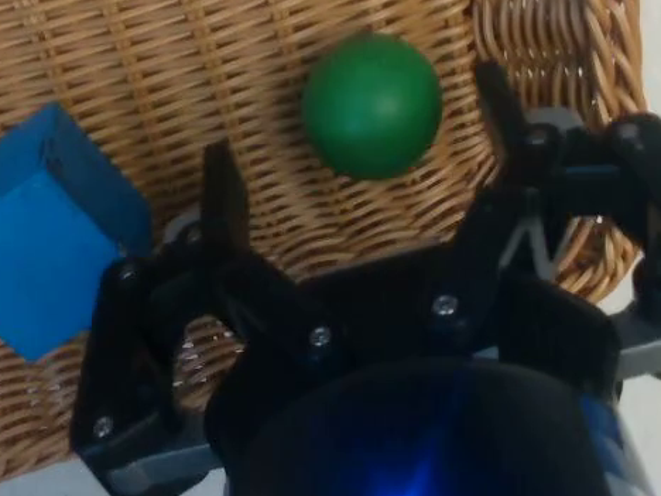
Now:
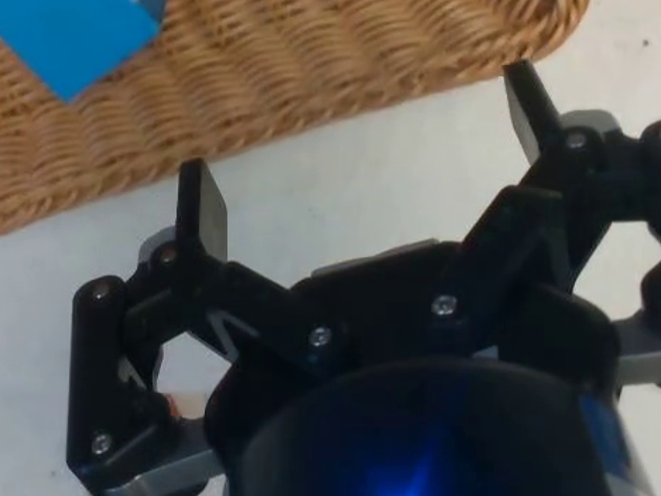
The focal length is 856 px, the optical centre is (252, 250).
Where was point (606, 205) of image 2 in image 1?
moved
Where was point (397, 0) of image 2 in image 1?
[407, 221]
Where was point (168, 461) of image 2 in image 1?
moved
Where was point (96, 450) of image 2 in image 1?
moved
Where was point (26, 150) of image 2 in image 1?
out of view
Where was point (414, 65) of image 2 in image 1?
hidden
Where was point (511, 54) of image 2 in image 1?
hidden
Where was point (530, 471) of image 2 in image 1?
on the gripper
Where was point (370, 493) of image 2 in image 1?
on the gripper
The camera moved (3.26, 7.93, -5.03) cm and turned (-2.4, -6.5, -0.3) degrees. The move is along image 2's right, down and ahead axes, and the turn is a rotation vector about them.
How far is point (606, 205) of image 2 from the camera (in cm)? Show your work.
In image 1: it moved, so can't triangulate
Depth by eye ~ 17.2 cm
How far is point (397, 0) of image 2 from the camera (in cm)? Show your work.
In image 1: (407, 221)
Lens distortion: small
Without the rotation = (407, 221) rotated by (2.4, 6.5, 0.3) degrees = (511, 185)
Parallax in y = 185 - 0 = 185 px
Pixels from centre = 185 - 250 = -65 px
Depth = (focal length * move down - pixels from centre * move ahead) / parallax = (856 * 7.93 - (-65) * (-5.03)) / 185 = (6788.08 - 326.95) / 185 = 6461.13 / 185 = 34.9 cm
